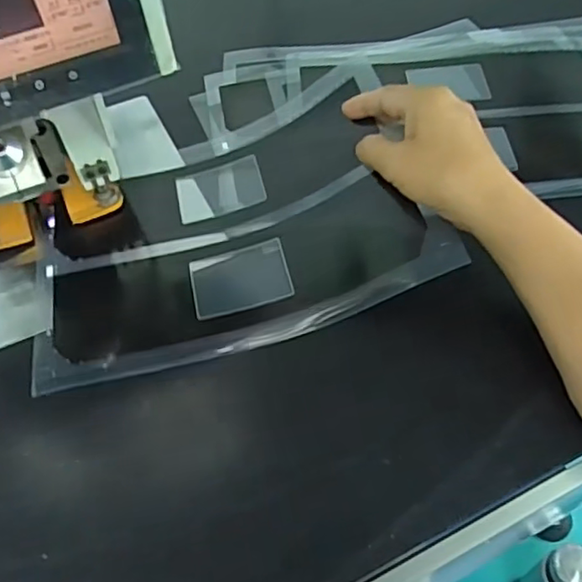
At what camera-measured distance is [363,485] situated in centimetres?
34.5

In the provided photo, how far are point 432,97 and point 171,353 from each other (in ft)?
0.766

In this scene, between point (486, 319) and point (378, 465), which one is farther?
point (486, 319)

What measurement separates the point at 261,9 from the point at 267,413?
0.688 metres

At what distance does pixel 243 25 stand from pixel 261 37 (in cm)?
3.0

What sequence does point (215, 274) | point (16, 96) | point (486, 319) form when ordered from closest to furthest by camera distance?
point (16, 96)
point (486, 319)
point (215, 274)

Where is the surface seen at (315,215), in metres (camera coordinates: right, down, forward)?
(0.018, -0.054, 0.441)

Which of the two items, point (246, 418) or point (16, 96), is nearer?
point (16, 96)

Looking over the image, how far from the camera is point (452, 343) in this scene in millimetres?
388

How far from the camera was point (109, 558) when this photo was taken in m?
0.331

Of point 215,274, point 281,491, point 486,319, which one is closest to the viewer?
point 281,491

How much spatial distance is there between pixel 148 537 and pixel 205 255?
0.196 metres

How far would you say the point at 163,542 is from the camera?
0.338 m

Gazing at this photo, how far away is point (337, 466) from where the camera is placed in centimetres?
35.5

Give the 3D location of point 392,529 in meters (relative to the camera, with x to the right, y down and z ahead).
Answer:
(0.054, 0.126, 0.326)

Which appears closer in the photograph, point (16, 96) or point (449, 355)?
point (16, 96)

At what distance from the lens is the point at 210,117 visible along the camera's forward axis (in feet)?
1.774

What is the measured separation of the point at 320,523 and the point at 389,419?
7.3 cm

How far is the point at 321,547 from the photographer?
32.7 centimetres

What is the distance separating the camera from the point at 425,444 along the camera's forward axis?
1.163 ft

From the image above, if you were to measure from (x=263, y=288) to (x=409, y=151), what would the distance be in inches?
5.19

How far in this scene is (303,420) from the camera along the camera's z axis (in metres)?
0.377

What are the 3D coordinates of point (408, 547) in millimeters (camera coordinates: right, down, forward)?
(62, 134, 323)
